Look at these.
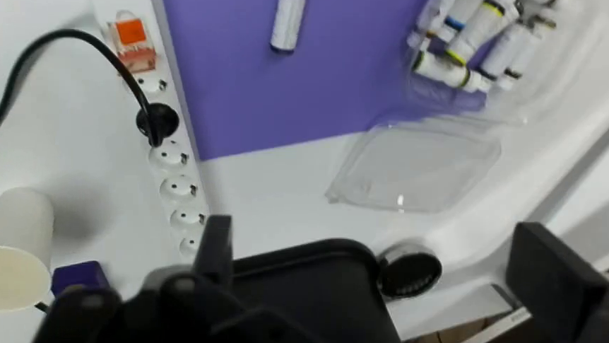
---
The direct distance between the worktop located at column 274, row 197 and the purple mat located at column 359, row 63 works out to 185 millimetres.
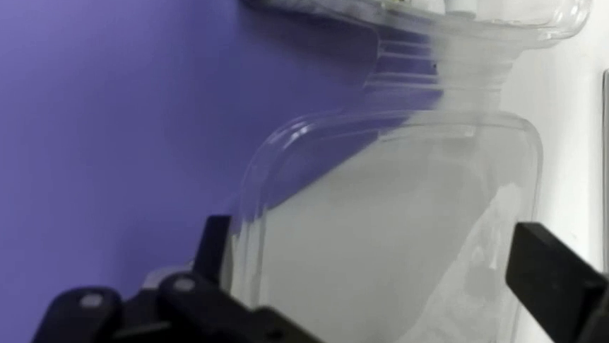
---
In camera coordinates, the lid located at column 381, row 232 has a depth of 236 millimetres.
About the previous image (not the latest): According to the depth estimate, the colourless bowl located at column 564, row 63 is 594 millimetres from the camera.
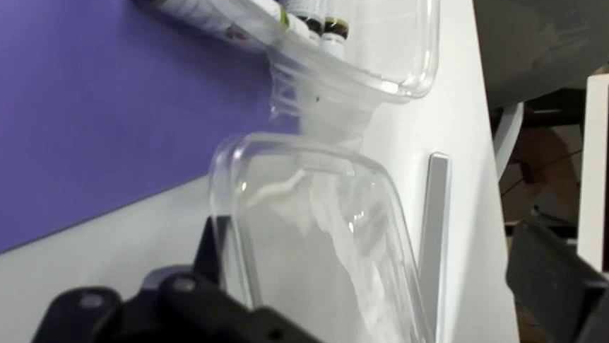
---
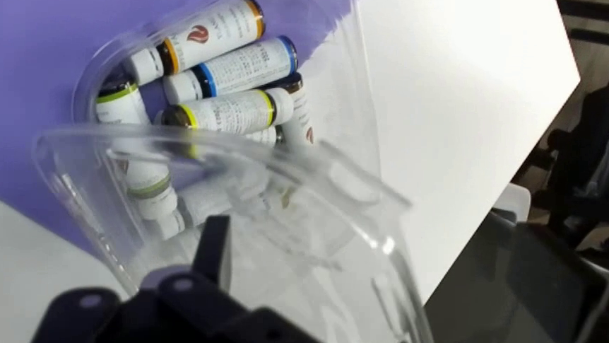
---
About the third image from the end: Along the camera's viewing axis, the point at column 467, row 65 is 285 millimetres out.
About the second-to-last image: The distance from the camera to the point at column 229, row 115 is 231 millimetres.
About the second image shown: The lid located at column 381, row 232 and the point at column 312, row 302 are 49 millimetres apart.
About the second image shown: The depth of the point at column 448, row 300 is 263 millimetres.
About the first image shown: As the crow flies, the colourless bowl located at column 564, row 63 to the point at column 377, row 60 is 220 millimetres.
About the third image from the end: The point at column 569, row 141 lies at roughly 351 millimetres from the camera.
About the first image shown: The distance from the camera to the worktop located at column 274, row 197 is 614 millimetres.
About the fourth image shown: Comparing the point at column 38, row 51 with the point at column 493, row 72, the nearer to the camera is the point at column 38, row 51.
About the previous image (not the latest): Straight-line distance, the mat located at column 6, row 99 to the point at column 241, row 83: 109 millimetres.
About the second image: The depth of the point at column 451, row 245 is 267 millimetres.
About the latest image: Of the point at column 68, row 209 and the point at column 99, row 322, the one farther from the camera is the point at column 68, row 209.
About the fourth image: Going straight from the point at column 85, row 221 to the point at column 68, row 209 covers 12 millimetres.
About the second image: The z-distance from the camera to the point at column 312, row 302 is 209 millimetres.
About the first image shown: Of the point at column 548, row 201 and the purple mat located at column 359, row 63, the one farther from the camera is the point at column 548, row 201.
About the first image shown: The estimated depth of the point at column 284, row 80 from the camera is 529 millimetres.
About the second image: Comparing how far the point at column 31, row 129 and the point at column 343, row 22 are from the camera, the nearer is the point at column 31, row 129.
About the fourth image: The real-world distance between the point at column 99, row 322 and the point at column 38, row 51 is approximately 188 millimetres.
